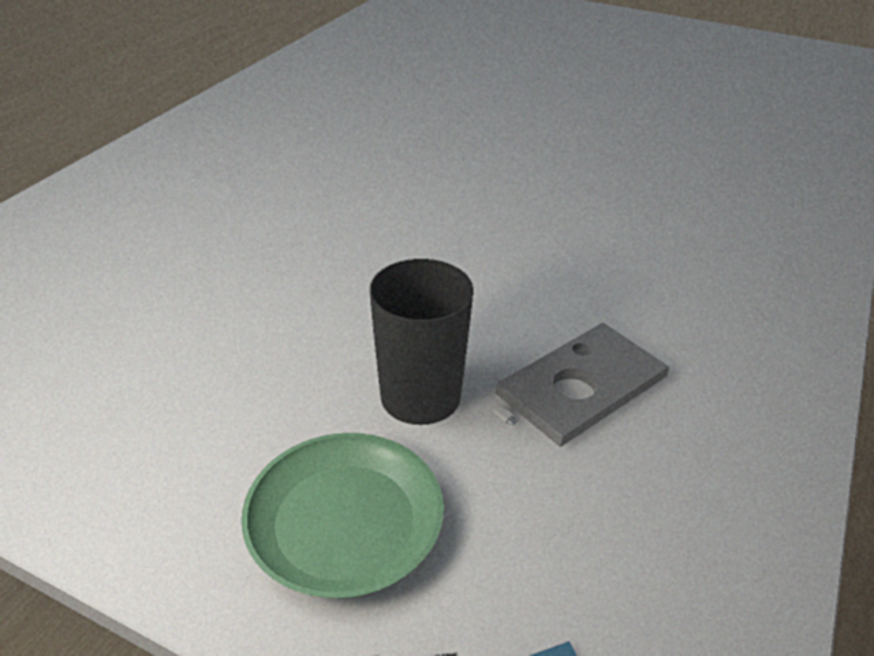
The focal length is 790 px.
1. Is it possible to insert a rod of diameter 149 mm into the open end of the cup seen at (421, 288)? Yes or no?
No
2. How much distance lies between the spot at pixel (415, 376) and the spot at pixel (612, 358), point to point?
221 mm
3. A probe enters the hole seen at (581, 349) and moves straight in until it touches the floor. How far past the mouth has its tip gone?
9 mm
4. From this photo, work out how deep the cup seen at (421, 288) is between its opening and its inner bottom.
127 mm
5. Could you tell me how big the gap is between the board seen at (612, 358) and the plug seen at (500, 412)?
8 mm
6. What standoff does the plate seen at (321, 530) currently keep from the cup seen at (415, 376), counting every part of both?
41 mm
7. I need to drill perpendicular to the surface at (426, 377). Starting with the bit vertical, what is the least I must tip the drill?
87°
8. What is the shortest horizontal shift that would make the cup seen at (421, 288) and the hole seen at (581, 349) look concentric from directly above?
174 mm
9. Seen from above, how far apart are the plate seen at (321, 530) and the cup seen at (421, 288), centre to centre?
163 mm
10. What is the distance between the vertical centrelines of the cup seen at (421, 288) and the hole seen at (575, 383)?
150 mm
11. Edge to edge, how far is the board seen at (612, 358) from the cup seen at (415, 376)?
33 mm
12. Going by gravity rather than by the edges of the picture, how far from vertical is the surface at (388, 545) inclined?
90°
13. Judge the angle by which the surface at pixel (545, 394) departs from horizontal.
0°
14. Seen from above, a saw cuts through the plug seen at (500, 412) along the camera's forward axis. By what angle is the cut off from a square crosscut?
47°
